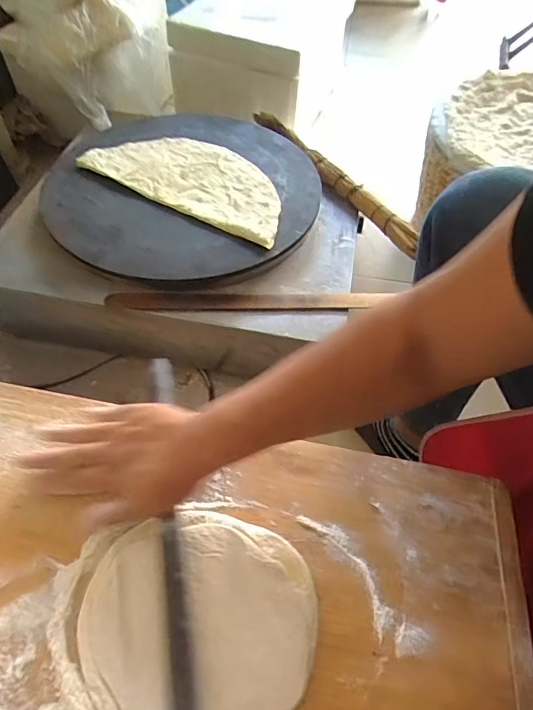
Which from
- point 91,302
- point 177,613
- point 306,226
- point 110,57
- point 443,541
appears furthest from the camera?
point 110,57

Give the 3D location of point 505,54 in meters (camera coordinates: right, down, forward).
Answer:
(0.902, -1.132, 1.749)

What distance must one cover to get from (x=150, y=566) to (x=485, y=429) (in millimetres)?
402

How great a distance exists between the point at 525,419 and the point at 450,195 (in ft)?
0.815

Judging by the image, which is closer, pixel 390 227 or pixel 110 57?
pixel 390 227

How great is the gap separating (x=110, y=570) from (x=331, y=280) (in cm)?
57.5

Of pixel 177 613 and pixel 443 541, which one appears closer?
pixel 177 613

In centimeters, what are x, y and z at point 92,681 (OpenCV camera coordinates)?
(-13.1, 24.5, 34.8)

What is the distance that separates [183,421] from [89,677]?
0.663ft

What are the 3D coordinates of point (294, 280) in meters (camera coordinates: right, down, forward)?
(0.048, -0.128, 0.800)

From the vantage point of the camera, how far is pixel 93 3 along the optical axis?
118.3 centimetres

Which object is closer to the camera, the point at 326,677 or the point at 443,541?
the point at 326,677

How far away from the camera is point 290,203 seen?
862 mm

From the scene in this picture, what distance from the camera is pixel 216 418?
38.0 cm

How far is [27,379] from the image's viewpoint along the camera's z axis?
34.16 inches

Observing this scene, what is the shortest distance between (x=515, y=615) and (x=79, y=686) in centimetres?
36.0

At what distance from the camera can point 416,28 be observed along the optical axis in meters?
1.929

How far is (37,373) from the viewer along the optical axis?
87.5 cm

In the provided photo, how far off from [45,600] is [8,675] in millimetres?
53

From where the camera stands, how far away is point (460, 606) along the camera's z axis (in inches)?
15.71

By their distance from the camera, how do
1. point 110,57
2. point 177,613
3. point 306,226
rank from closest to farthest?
point 177,613
point 306,226
point 110,57

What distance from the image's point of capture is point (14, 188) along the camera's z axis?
1230 mm

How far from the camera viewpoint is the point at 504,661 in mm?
377
